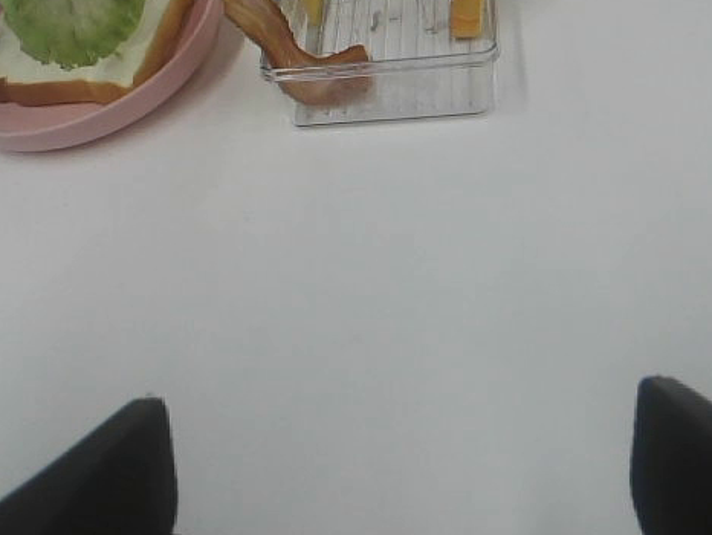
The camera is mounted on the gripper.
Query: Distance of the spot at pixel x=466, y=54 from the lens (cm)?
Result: About 40.1 centimetres
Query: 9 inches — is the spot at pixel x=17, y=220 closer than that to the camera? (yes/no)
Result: No
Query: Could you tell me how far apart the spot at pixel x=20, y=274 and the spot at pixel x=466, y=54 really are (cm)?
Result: About 27.3 centimetres
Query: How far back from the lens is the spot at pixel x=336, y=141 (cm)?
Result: About 45.0 centimetres
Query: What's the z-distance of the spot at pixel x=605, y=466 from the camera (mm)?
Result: About 322 millimetres
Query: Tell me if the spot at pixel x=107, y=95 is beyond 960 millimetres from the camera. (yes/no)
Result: No
